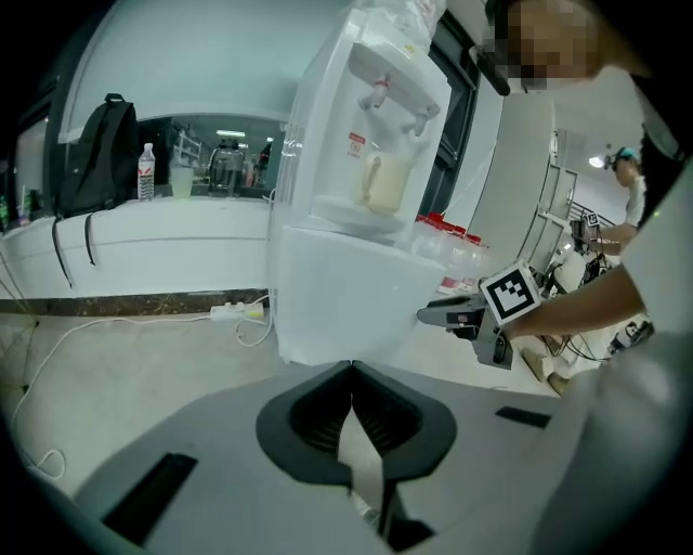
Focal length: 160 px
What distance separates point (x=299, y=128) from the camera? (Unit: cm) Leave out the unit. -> 22.4
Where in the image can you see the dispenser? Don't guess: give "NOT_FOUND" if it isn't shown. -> (x=356, y=163)
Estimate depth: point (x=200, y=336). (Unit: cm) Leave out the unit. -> 40.7
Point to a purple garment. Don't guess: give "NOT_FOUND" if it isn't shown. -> NOT_FOUND
